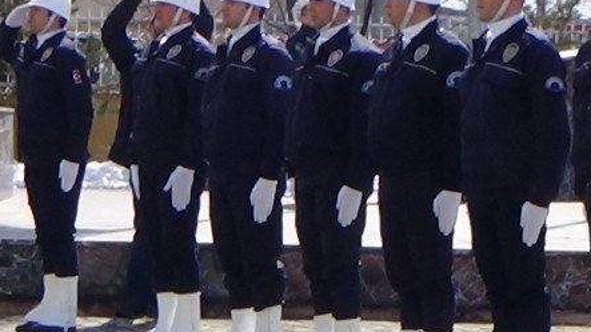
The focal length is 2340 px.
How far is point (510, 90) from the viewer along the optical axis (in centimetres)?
1111

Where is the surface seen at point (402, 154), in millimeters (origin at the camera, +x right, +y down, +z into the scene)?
(532, -60, 11678)

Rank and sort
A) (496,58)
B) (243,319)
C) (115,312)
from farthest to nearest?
(115,312), (243,319), (496,58)

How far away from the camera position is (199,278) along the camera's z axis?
14.7 metres

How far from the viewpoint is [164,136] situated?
544 inches

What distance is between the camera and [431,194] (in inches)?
461

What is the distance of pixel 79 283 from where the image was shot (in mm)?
16170

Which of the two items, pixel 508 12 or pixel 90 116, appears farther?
pixel 90 116

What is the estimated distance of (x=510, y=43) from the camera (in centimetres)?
1119

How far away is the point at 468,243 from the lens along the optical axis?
1636cm

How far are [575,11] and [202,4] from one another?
878 inches

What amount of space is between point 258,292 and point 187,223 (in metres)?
0.87

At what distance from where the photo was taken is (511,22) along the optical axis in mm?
11290

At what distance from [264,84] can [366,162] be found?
1007mm

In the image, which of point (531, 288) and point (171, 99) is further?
point (171, 99)

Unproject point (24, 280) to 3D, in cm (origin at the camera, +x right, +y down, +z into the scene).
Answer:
(-188, 80, 1619)

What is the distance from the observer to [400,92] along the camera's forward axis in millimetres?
11720

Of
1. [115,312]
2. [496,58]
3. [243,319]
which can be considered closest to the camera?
[496,58]

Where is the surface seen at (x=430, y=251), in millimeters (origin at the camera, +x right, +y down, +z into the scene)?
(675, 428, 11760)

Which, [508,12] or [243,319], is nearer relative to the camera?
[508,12]

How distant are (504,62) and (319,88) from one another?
5.13 ft

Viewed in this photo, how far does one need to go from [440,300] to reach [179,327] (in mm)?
2393

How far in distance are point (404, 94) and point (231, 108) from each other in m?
1.58
